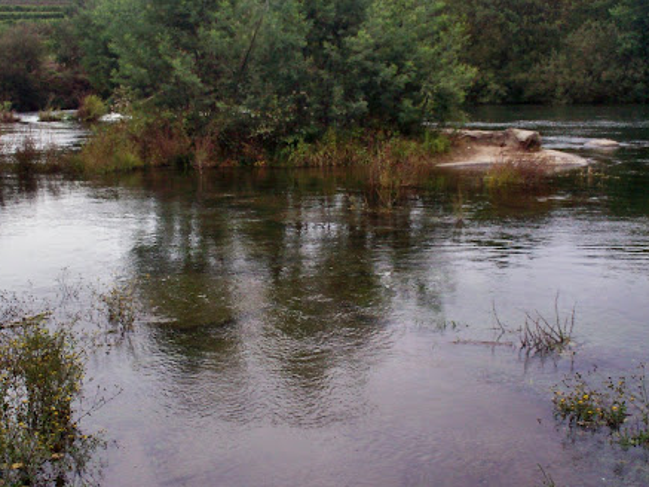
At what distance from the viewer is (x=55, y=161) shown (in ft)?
86.8

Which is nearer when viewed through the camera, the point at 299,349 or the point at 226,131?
the point at 299,349

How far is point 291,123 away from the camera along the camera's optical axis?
28.1 m

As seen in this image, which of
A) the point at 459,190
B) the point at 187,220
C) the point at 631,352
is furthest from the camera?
the point at 459,190

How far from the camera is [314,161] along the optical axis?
2710 cm

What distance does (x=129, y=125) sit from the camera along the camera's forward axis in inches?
1068

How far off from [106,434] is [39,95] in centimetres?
7302

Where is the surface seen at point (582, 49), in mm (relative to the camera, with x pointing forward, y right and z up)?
(71536, 23146, 17363)

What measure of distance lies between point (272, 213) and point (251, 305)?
24.4ft

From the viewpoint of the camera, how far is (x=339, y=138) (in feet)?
92.4

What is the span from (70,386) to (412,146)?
22100 millimetres

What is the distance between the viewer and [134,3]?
26629 mm

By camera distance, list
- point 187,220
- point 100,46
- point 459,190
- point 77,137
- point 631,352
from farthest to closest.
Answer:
point 100,46
point 77,137
point 459,190
point 187,220
point 631,352

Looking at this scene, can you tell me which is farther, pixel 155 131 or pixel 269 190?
pixel 155 131

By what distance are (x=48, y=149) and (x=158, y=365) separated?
22.0m

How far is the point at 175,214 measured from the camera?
17192 mm

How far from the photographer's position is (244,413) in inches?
271

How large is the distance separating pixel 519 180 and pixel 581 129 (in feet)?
70.8

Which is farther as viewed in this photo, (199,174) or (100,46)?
(100,46)

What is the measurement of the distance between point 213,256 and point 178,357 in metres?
4.78

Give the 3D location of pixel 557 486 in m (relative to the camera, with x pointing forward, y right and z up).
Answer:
(5.58, 1.62, -1.69)

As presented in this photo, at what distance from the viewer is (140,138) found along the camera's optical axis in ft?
88.0

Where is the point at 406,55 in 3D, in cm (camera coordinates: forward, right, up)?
(2825, 288, 663)
